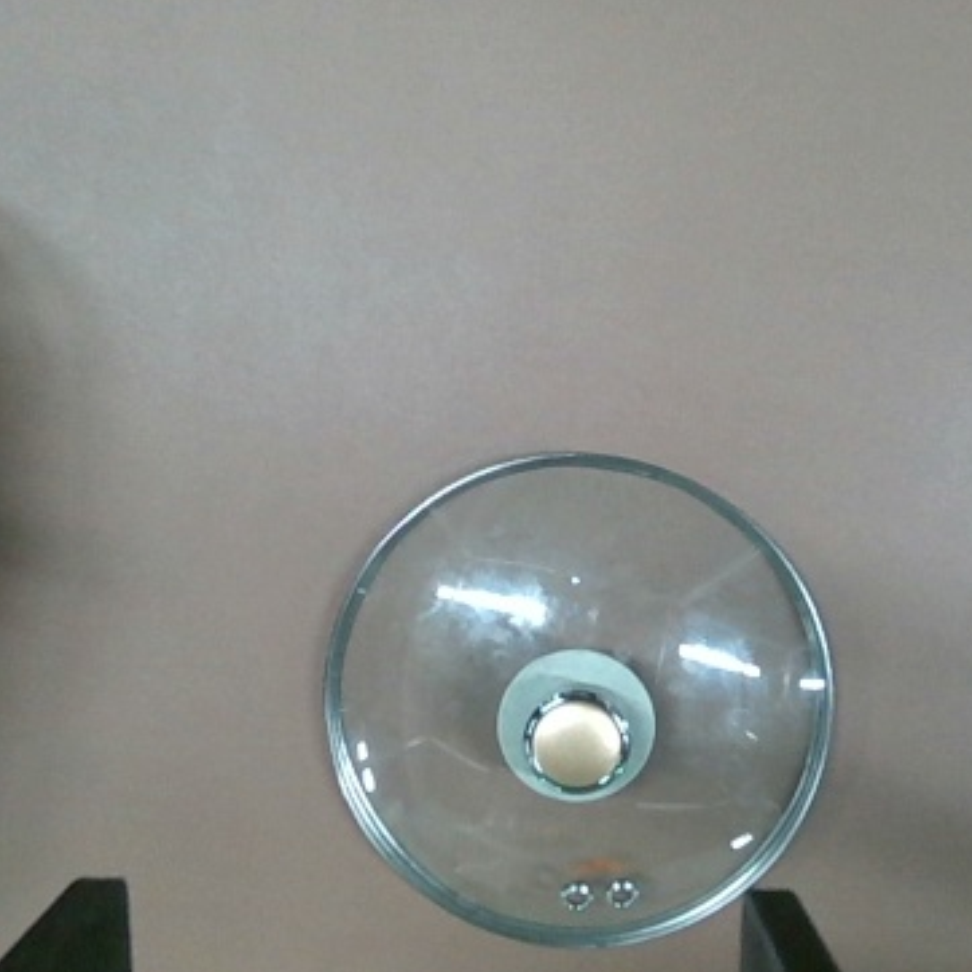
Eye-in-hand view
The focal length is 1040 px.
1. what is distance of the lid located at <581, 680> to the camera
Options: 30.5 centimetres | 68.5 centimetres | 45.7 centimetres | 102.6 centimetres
45.7 centimetres
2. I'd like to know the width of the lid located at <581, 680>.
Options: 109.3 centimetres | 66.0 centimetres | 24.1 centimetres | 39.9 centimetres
24.1 centimetres
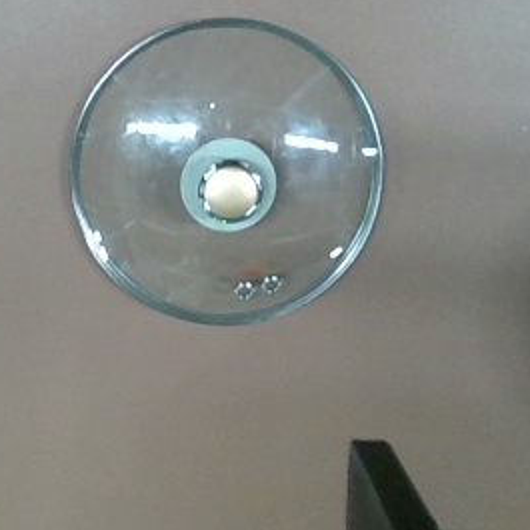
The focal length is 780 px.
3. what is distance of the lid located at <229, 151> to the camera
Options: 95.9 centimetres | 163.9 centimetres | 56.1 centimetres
56.1 centimetres
